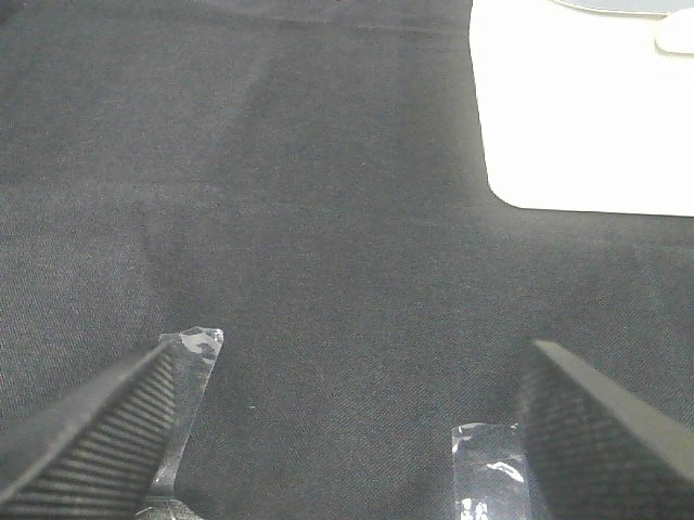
the surface at x=338, y=291 compared to the surface at x=211, y=146, nearer: surface at x=338, y=291
the surface at x=143, y=261 depth (from camera) (centimeters): 43.2
farther one between the surface at x=293, y=341 and the surface at x=560, y=98: surface at x=560, y=98
farther object (the surface at x=637, y=88 | the surface at x=600, y=358): surface at x=637, y=88
measured distance the surface at x=560, y=98 to the surface at x=293, y=341 (centimeters): 38.0
